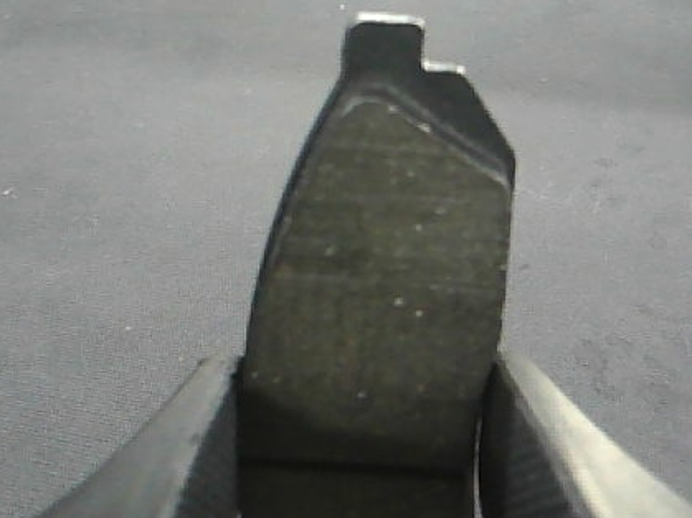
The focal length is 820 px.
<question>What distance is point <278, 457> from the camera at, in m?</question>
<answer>Looks like 0.09 m.</answer>
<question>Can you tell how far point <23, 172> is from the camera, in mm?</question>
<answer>Looks like 613 mm.</answer>
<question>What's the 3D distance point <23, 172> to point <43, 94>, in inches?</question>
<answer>It comes to 5 in.</answer>
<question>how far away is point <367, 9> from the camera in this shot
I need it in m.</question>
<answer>Around 0.85 m.</answer>
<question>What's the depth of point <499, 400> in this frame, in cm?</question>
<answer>Estimated at 11 cm.</answer>
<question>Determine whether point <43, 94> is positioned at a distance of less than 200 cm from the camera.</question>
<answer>yep</answer>
